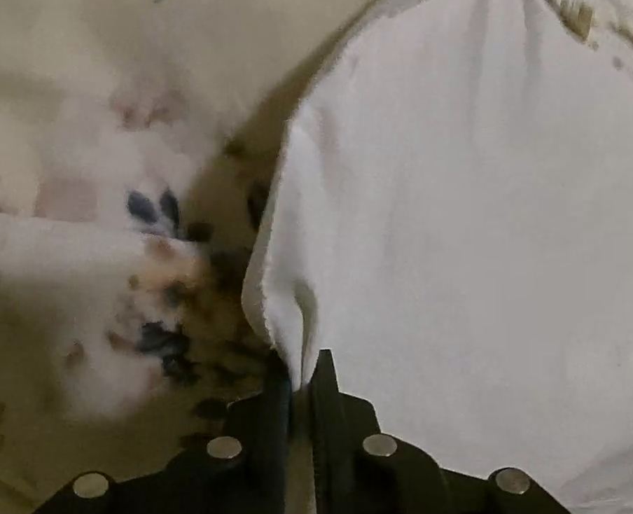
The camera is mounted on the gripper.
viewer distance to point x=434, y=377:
156 millimeters
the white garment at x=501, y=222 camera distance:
177 millimeters
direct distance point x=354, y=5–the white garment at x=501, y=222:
117 millimeters
